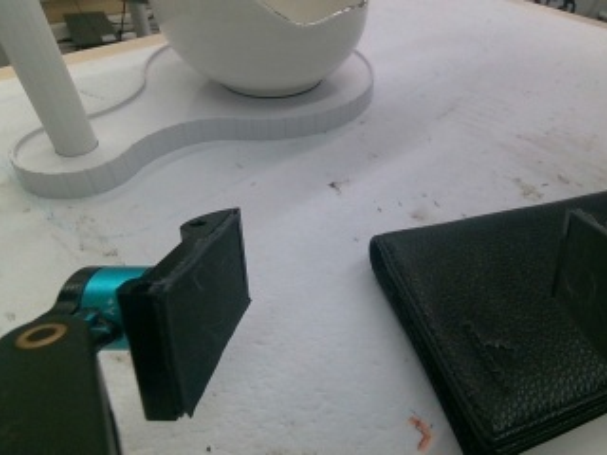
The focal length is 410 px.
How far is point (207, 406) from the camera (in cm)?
13.7
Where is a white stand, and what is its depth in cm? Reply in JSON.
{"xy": [55, 109], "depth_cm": 19.9}
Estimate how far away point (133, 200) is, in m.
0.210
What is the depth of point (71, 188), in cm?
20.5
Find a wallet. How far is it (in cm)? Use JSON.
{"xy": [522, 378], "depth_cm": 13.9}
